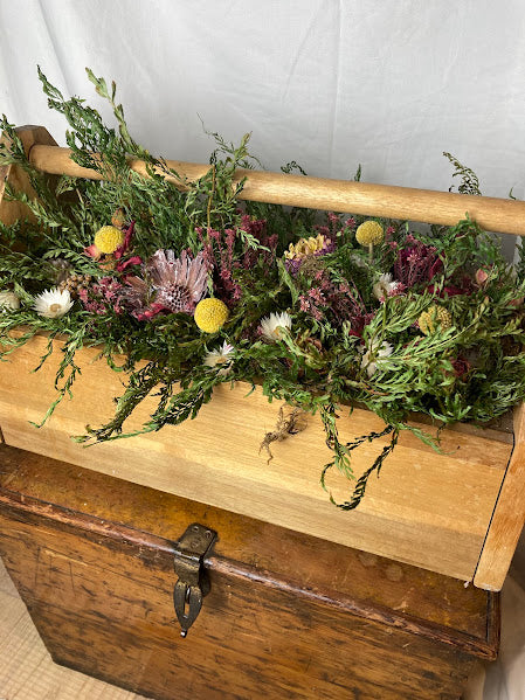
approx. length of the metal latch	10.1 centimeters.
the burgundy dried flower seen at <416, 263> measured width	3.9 centimeters.
the metal latch grasp width	2.8 centimeters.
